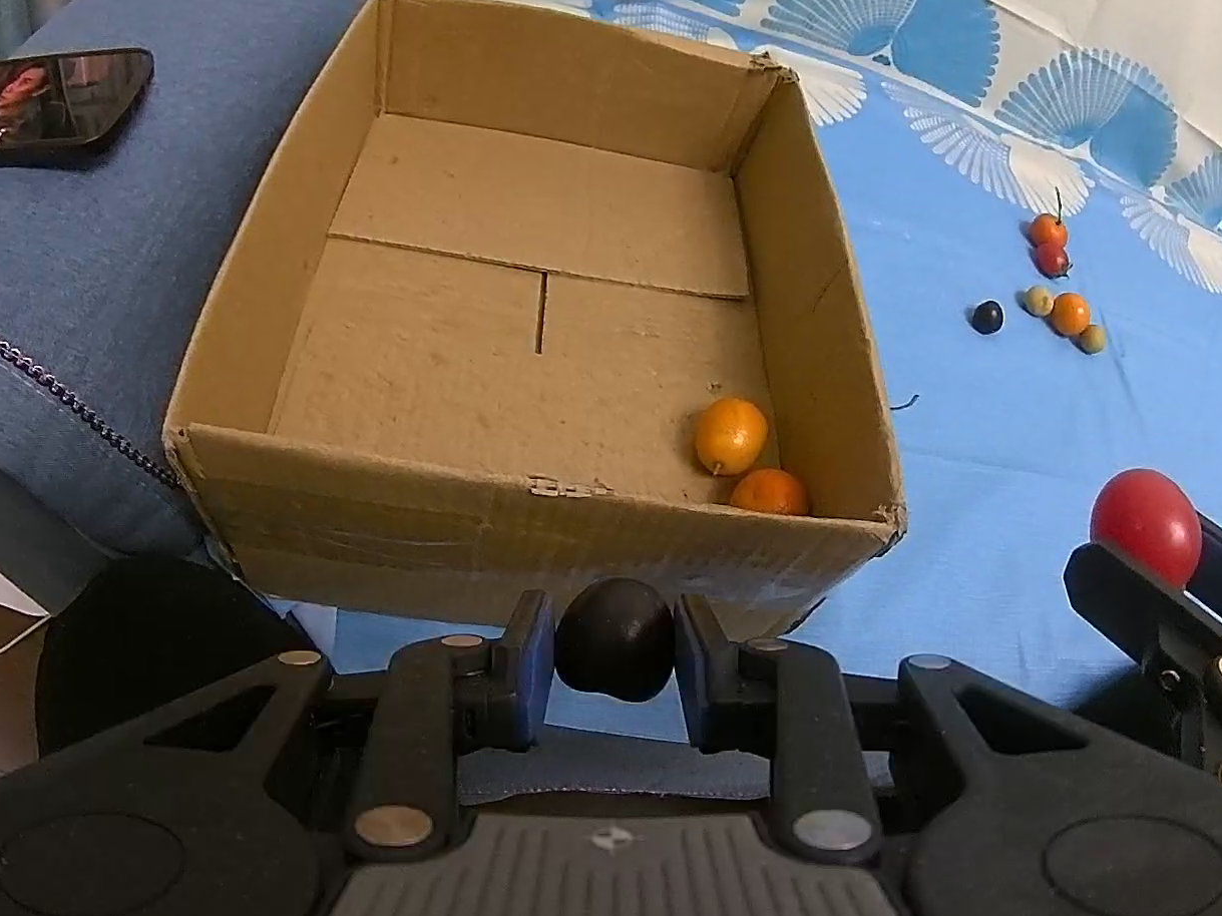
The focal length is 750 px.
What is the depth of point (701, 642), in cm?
11.6
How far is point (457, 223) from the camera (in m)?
0.43
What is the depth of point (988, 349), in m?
0.53
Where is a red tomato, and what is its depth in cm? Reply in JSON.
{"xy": [1142, 512], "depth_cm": 13.3}
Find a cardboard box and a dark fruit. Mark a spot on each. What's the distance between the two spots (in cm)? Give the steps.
Cardboard box: at (518, 237), depth ≈ 44.2 cm
Dark fruit: at (614, 638), depth ≈ 13.3 cm
Offset in the image plane ≈ 16.7 cm
Depth offset = 44.2 − 13.3 = 30.9 cm
Distance = √(offset in the image plane² + depth offset²) = √(16.7² + 30.9²) = 35.1 cm
